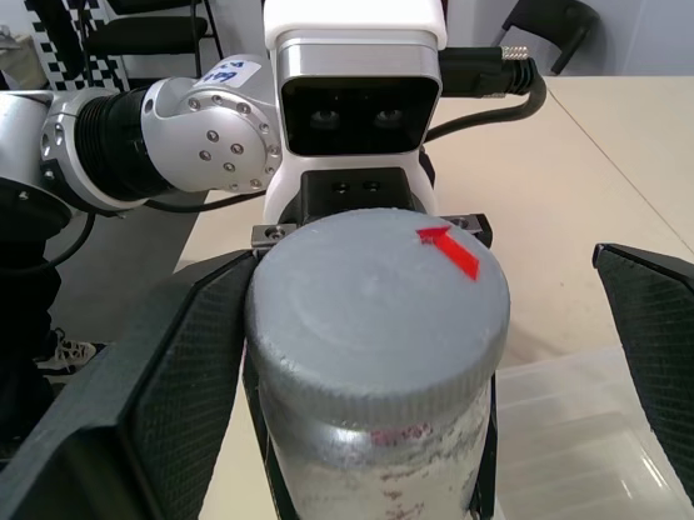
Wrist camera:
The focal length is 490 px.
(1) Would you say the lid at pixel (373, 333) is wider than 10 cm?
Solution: No
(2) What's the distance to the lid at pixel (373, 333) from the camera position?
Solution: 7.8 cm
